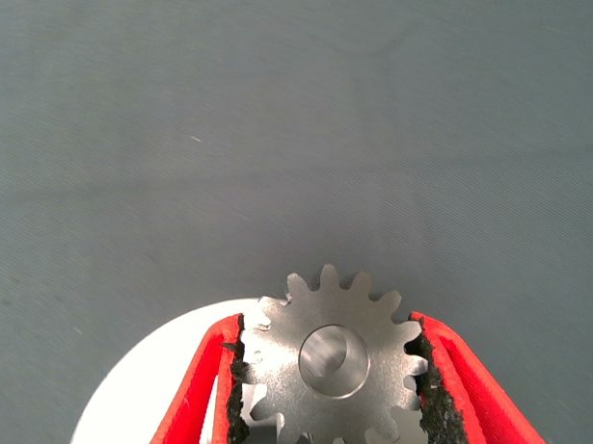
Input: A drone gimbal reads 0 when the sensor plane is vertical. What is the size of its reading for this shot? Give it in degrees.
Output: 77 deg
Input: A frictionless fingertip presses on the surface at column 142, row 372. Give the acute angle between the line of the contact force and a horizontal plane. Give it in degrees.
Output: 89 deg
